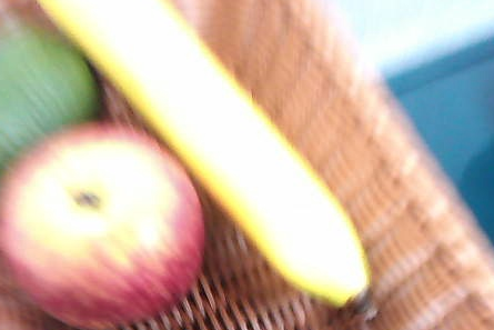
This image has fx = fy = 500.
If the green fruit at 32,87 were stacked directly on top of the yellow banana, which way would the green fruit at 32,87 have to shift sideways in the image: left or right? Answer in JSON.
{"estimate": "right"}
With a gradient filter shading the lower part of the frame, which of the yellow banana or the green fruit at 32,87 receives heavier shading? Answer in JSON.
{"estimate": "the green fruit"}
With y pointing up, when moving the mouse from the yellow banana to the green fruit at 32,87, is the vertical offset negative or positive? Answer in JSON.
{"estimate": "negative"}
Setting something down next to the green fruit at 32,87 but not between the green fruit at 32,87 and the yellow banana, which side of the green fruit at 32,87 should it go, right or left? Answer in JSON.
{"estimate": "left"}
